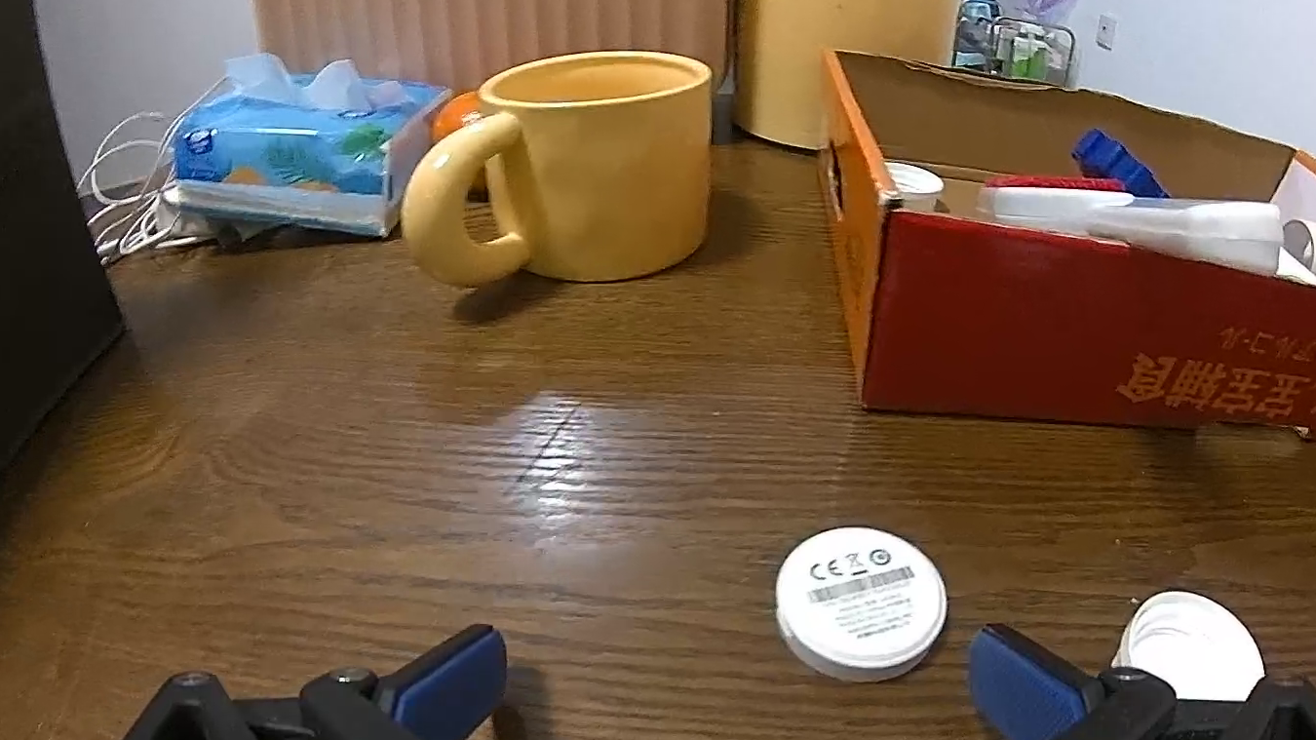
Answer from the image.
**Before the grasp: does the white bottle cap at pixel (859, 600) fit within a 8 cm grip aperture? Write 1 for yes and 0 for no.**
1

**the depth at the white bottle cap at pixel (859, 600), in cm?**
17 cm

